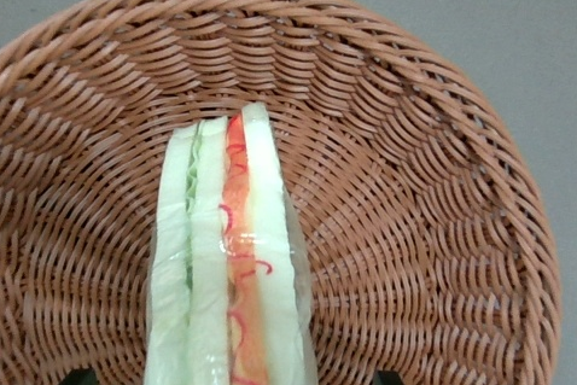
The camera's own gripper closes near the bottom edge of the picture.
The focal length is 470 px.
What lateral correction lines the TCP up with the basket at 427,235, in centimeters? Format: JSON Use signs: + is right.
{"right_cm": 9.2}

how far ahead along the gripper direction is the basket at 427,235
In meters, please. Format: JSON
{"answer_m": 0.084}

